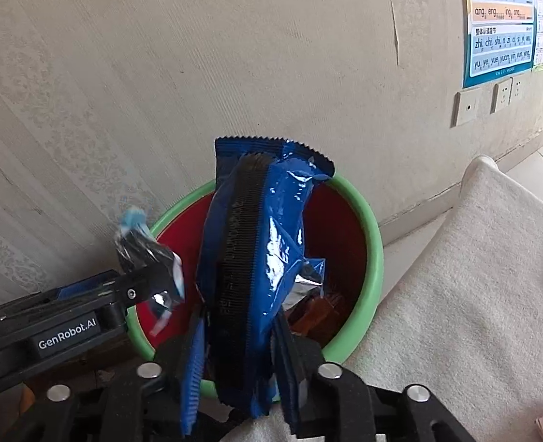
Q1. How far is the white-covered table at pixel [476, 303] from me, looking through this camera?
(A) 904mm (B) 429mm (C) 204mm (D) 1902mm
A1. C

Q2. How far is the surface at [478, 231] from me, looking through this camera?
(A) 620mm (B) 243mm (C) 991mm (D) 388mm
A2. B

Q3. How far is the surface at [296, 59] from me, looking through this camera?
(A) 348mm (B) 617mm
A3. A

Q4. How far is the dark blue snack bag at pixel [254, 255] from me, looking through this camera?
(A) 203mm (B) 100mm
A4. B

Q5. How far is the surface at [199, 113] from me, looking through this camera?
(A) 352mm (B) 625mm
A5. A

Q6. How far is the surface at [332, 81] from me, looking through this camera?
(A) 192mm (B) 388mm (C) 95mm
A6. B

